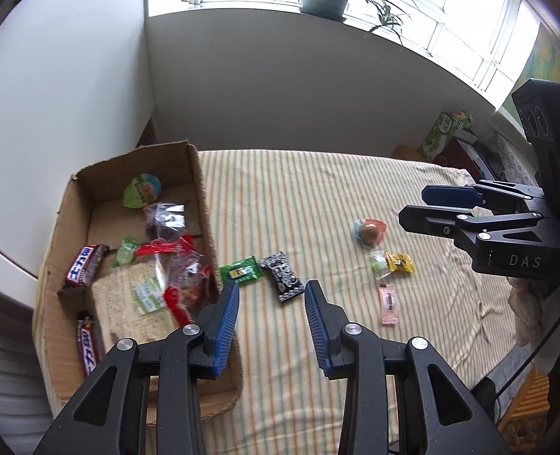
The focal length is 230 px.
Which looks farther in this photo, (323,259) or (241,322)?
(323,259)

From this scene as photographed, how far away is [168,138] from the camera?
0.676 metres

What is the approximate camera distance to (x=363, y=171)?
332 millimetres

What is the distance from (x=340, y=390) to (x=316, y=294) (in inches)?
5.80

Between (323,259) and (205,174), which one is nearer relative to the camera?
(323,259)

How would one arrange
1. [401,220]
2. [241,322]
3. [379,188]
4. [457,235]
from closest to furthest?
[457,235], [401,220], [241,322], [379,188]

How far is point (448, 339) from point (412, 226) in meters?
0.202

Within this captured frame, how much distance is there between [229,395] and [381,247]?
235 mm

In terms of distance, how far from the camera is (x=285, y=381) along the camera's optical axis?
6.63 inches

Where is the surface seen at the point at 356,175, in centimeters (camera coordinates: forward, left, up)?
(32.2, -11.5, 7.8)

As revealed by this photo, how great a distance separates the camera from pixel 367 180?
323 millimetres

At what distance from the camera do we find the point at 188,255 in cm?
17.1

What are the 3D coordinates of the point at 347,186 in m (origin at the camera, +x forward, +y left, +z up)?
(0.308, -0.096, 0.058)

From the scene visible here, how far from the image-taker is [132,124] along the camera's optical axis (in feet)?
1.399

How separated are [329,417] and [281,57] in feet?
2.464

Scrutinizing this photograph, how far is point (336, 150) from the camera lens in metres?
0.850

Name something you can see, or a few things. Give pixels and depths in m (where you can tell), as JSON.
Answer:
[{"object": "striped bed", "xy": [313, 212], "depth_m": 0.273}, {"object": "black candy", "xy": [284, 277], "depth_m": 0.217}, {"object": "cardboard box", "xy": [199, 190]}]

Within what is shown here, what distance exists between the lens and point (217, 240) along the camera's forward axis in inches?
9.24
